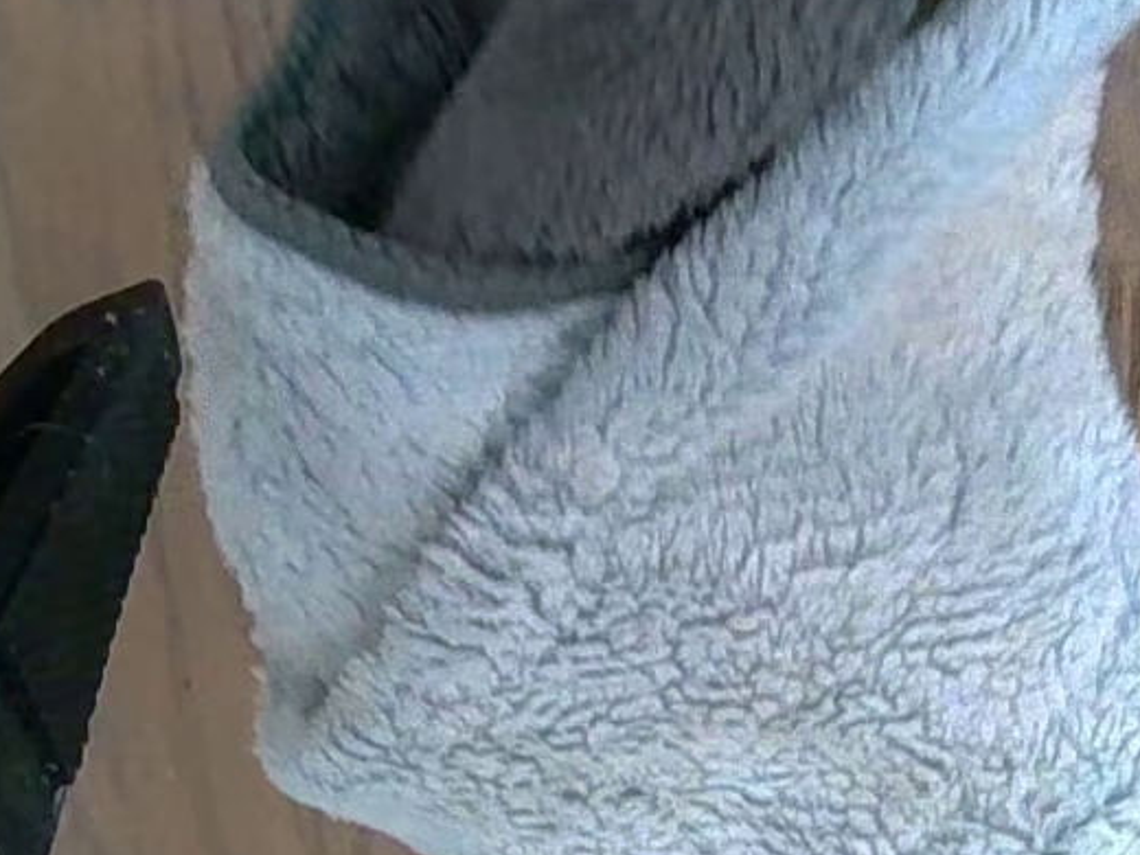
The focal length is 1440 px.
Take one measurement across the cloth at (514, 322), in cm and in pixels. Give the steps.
Physical size ≈ 9.9 cm
Endpoints: (187, 283), (1119, 395)
Size in pixels = sqrt((1119 - 187)^2 + (395 - 283)^2) = 939 px
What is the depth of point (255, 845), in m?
0.216
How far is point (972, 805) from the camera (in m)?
0.155
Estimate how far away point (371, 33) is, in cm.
13.1
